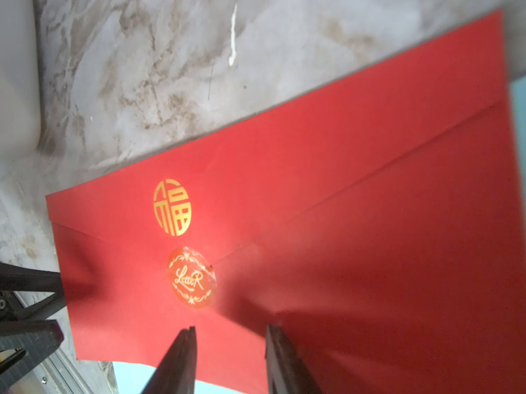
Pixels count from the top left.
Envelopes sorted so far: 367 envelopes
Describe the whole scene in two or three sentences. A red envelope with a gold Chinese character and a round sticker lies at an angle across the view, with something pale blue showing beneath it. The surface around it has a grey and white marbled look with brownish patches. Dark gripper parts reach in from the left and bottom edges, and a smooth white object sits at the upper left.
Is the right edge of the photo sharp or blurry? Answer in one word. Blurry
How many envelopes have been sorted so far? So far, 367 envelopes have been sorted.
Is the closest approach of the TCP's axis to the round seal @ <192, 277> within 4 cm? Yes
